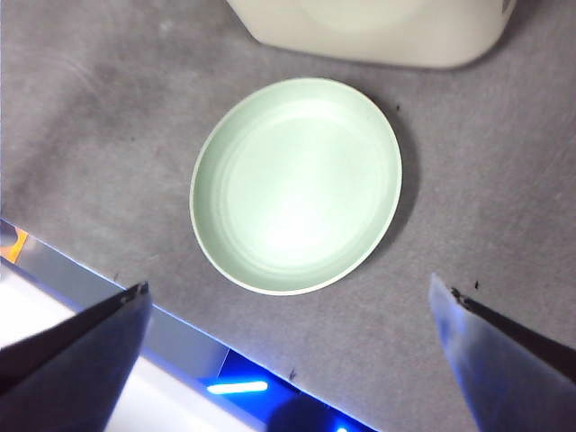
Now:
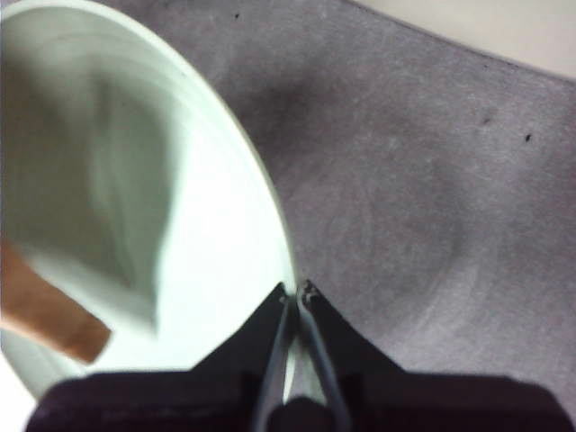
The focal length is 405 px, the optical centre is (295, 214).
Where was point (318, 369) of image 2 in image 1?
on the gripper
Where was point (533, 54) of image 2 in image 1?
[384, 55]
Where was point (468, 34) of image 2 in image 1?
[346, 51]
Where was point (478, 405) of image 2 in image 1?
on the gripper
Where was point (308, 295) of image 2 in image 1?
on the gripper
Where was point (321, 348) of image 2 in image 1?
on the gripper
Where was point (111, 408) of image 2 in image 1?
on the gripper
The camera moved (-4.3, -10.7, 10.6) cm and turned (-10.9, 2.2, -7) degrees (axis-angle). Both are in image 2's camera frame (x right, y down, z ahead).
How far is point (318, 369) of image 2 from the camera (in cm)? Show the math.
In image 1: it moves with the camera, so can't triangulate
Estimated depth ≈ 9.2 cm
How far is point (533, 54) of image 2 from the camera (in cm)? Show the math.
In image 1: (384, 55)
Lens distortion: small
Without the rotation = (384, 55) rotated by (10.9, -2.2, 7) degrees = (401, -27)
Parallax in x = 401 - 533 = -132 px
Pixels from centre = 401 - 295 = 106 px
Depth = (focal length × move right - pixels from centre × move ahead) / parallax = (405 × (-4.3) - 106 × 10.6) / (-132) = (-1741.5 - 1123.6) / (-132) = -2865.1 / (-132) = 21.7 cm
